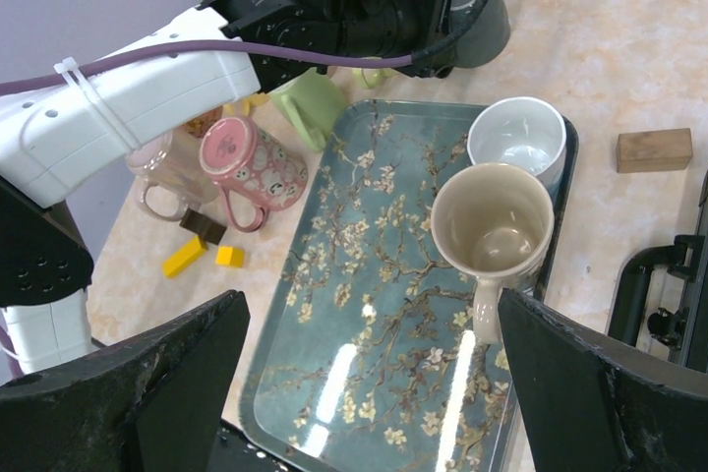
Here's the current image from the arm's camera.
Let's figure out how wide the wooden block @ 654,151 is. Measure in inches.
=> 1.5 in.
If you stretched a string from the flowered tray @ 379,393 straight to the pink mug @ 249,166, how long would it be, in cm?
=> 29.6 cm.
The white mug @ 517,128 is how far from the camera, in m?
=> 0.427 m.
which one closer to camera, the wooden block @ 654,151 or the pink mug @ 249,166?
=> The wooden block.
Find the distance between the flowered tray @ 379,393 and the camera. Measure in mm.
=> 459 mm.
